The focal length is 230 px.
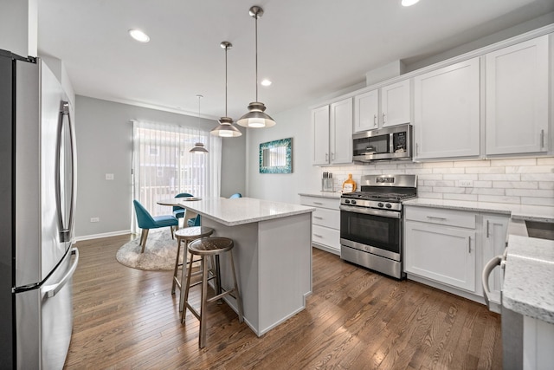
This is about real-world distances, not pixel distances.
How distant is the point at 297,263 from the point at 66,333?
1.66 metres

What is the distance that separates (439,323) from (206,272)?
6.32ft

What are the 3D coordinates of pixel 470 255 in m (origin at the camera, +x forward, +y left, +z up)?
(2.16, -1.84, -0.67)

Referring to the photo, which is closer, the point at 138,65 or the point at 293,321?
the point at 293,321

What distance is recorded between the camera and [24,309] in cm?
106

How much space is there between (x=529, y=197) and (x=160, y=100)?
568cm

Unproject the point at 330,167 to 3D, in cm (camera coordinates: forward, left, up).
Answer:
(420, -99, 32)

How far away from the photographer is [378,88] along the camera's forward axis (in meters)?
3.05

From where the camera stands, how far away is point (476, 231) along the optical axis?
2.13 meters

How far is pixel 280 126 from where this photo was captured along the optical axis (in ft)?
17.4

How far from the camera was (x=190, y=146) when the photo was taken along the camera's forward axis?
5.35 meters

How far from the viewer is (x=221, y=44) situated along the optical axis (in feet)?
8.57

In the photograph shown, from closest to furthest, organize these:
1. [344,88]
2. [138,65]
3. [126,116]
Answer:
[138,65] < [344,88] < [126,116]

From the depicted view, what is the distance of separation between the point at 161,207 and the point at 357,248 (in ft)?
13.5

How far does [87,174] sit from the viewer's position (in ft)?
14.0

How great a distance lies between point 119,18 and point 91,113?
2.91m

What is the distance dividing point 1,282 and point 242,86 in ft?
11.7

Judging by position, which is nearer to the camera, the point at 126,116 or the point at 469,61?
the point at 469,61

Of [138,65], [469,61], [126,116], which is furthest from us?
[126,116]

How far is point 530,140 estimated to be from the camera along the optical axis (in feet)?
6.64

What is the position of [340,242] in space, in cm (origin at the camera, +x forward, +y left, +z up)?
(322, -91, -81)

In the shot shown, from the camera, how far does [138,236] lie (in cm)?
444

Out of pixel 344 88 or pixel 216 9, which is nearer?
pixel 216 9
